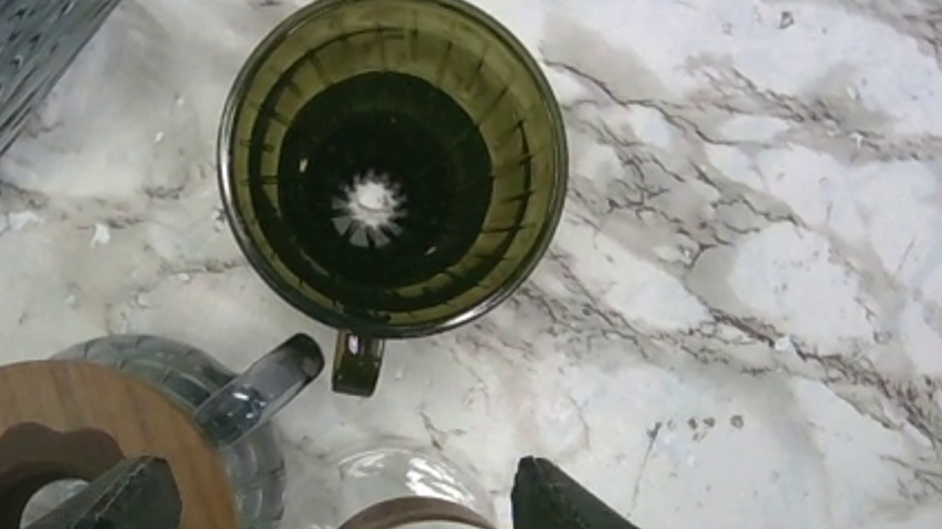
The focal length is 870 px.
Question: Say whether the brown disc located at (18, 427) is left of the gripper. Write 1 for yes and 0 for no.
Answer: 1

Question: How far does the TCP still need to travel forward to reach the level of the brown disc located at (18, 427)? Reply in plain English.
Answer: To be level with the brown disc located at (18, 427), the gripper must still advance 5.5 cm.

